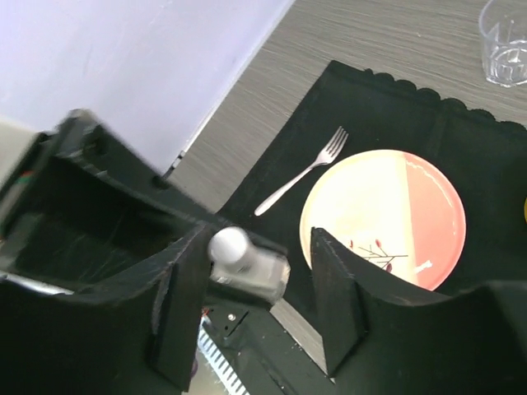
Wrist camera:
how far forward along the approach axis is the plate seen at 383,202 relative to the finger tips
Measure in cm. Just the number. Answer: 19
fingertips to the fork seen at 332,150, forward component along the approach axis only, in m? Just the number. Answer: 0.29
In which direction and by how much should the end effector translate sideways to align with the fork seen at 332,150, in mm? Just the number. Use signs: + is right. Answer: 105
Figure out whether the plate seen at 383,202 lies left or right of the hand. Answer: right
